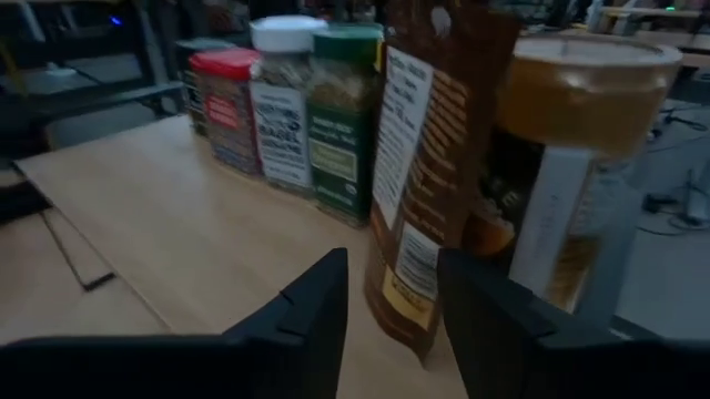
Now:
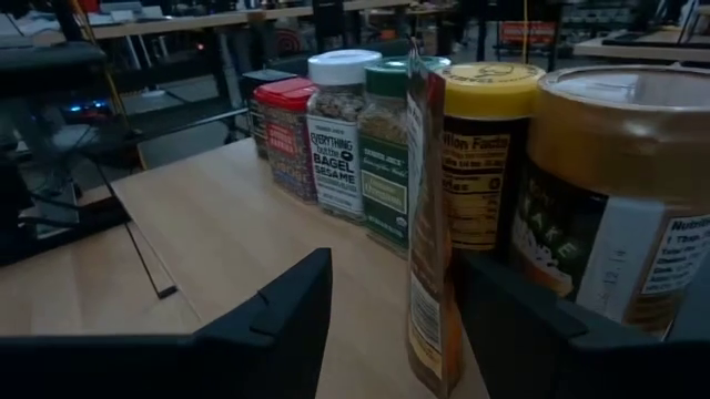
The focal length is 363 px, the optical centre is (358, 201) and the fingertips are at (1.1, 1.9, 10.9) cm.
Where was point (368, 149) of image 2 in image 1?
[317, 117]
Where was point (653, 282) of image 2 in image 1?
[579, 223]
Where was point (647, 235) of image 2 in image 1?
[576, 180]
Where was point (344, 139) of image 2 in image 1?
[291, 108]
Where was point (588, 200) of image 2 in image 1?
[528, 149]
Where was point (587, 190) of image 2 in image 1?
[528, 140]
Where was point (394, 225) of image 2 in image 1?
[344, 193]
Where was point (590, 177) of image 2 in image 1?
[532, 128]
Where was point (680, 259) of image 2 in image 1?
[601, 201]
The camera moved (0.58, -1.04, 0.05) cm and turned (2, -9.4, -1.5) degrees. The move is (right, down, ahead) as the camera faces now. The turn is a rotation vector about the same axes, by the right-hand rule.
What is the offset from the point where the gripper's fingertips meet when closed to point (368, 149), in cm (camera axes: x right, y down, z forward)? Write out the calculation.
Same point in image 1: (317, 117)
Lens distortion: small
With the camera's turn undone = (317, 117) rotated by (-2, 9.4, 1.5) degrees = (379, 130)
Shift in y = 130 - 149 = -19 px
Pixels from centre = 130 - 201 = -71 px
Depth = (focal length · move down - pixels from centre · move ahead) / shift = (363 · (-1.04) - (-71) · 0.05) / (-19) = (-377.52 - (-3.55)) / (-19) = -373.97 / (-19) = 19.7 cm
Right of the camera = (x - centre x) · depth / focal length = (368 - 358) · 19.7 / 363 = 0.5 cm
Down from the camera = (y - centre y) · depth / focal length = (149 - 201) · 19.7 / 363 = -2.8 cm
Offset = (right, down, depth) - fingertips = (0.5, -2.8, 19.7) - (1.1, 1.9, 10.9) = (-0.6, -4.7, 8.8) cm
Between the fingers? no
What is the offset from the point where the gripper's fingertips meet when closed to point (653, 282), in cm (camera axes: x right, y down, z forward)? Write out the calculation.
Same point in image 1: (579, 223)
Lens distortion: small
With the camera's turn undone = (579, 223) rotated by (-2, 9.4, 1.5) degrees = (671, 247)
Shift in y = 247 - 282 = -35 px
Pixels from centre = 247 - 201 = 46 px
Depth = (focal length · move down - pixels from centre · move ahead) / shift = (363 · (-1.04) - 46 · 0.05) / (-35) = (-377.52 - 2.3) / (-35) = -379.82 / (-35) = 10.9 cm
Right of the camera ≈ 9.0 cm
Down from the camera ≈ 2.5 cm
Offset = (right, down, depth) - fingertips = (9.0, 2.5, 10.9) - (1.1, 1.9, 10.9) = (7.9, 0.6, 0.0) cm
Between the fingers? no
